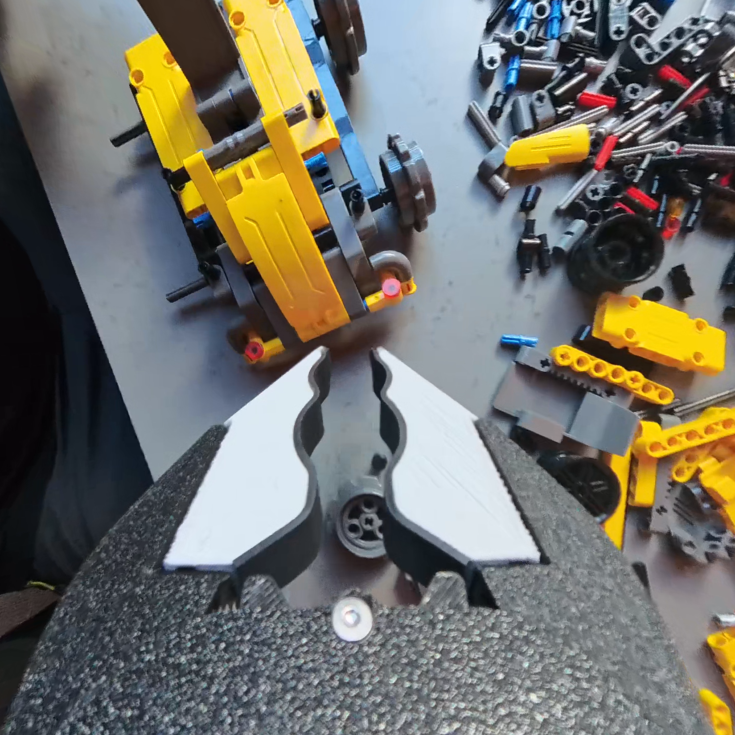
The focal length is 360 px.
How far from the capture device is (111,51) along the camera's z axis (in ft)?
0.62

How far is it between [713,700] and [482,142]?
11.13 inches

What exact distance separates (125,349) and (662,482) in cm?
26.7

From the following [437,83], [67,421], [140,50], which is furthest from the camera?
[67,421]

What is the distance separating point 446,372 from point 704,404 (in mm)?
119

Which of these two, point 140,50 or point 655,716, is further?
point 140,50

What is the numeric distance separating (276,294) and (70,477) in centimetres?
24.9

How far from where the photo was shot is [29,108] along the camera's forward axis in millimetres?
189

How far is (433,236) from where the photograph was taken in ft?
0.60

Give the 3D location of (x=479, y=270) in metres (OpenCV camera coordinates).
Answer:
(0.055, -0.047, 0.182)

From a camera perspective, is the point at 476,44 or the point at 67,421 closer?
the point at 476,44

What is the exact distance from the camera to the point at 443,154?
0.18m

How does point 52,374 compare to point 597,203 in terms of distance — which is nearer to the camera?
point 597,203

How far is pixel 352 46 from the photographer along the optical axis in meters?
0.16

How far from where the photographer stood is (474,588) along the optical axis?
6.1cm

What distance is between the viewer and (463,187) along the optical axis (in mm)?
184

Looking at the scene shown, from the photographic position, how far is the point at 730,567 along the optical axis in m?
0.17

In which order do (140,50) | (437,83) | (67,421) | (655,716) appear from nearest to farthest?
(655,716)
(140,50)
(437,83)
(67,421)

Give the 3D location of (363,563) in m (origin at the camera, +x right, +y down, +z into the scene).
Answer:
(-0.002, 0.098, 0.172)

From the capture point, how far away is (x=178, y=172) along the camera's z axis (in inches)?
5.84

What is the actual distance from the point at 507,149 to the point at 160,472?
23.1cm

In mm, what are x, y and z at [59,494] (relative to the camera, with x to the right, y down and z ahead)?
(-234, 97, 258)

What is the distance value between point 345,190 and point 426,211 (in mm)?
35
